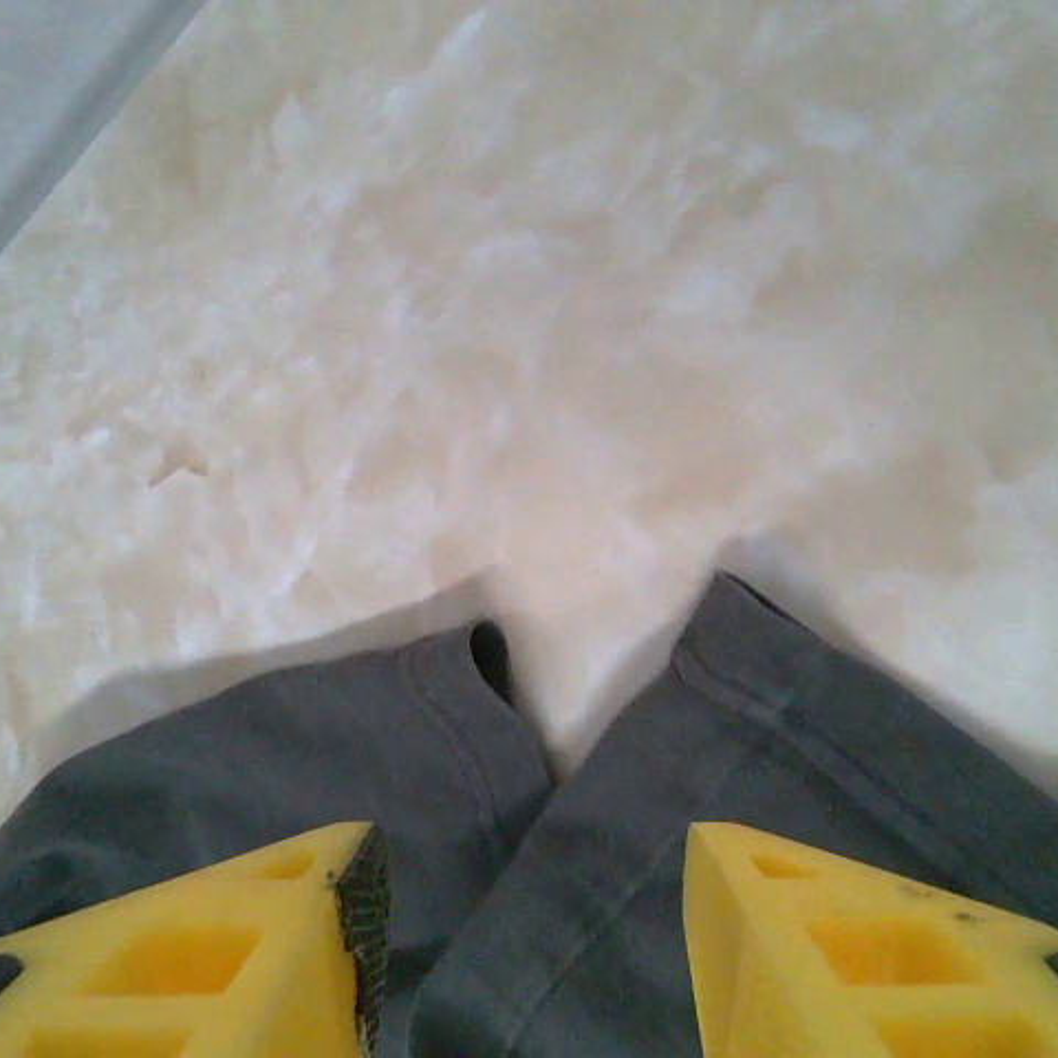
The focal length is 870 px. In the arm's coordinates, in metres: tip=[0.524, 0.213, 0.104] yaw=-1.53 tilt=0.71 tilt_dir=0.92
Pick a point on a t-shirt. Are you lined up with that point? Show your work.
T-shirt: at (245, 772)
Where the gripper would land if lowered straight down: (777, 713)
Error right in the picture ~ -0.137 m
Error up in the picture ~ -0.028 m
Picture right, in the arm's axes = (cos(yaw), sin(yaw)) = (cos(-1.53), sin(-1.53)) = (0.041, -0.999)
Picture up, in the arm's axes = (-sin(yaw), cos(yaw)) = (0.999, 0.041)
Move = error right * picture right + error up * picture up = -0.137 * (0.041, -0.999) + (-0.028) * (0.999, 0.041) = (-0.034, 0.136) m
Target = tip + move = (0.524, 0.213) + (-0.034, 0.136) = (0.490, 0.349) m
Length of the move = sqrt((-0.034)**2 + 0.136**2) = 0.140 m
Lined up (within 0.02 m)? 0.140 >= 0.02, so no
